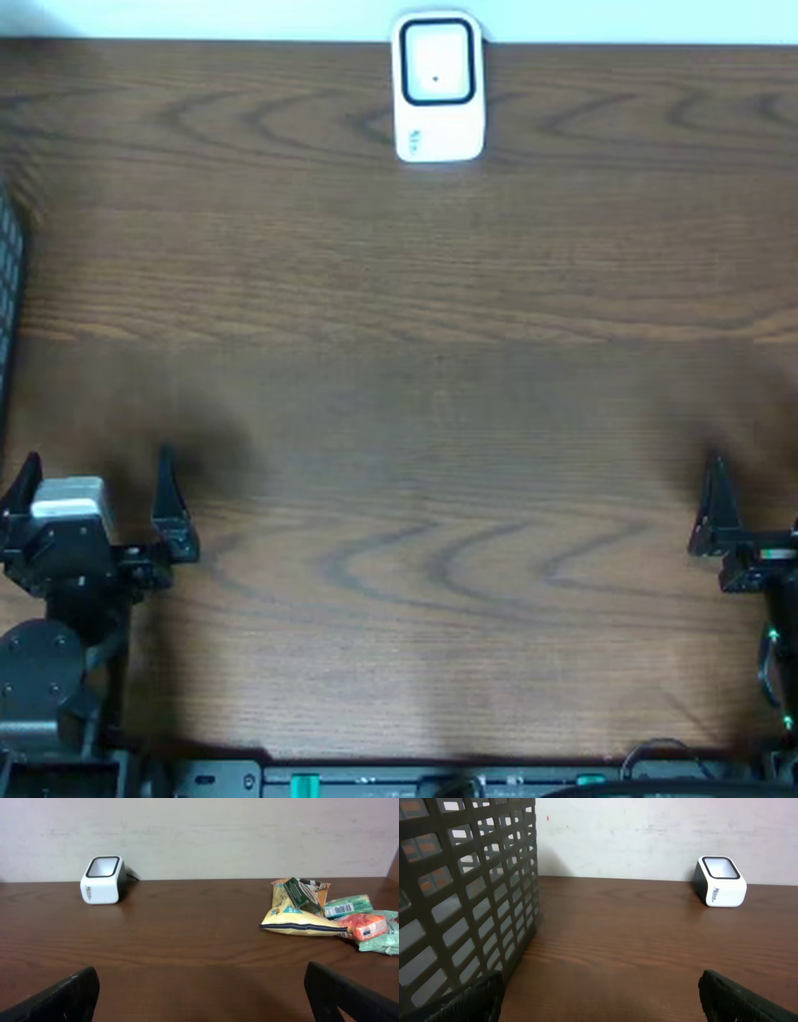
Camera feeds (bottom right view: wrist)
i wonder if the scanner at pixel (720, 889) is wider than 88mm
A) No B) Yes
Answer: B) Yes
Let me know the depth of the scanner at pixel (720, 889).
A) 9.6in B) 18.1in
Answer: B) 18.1in
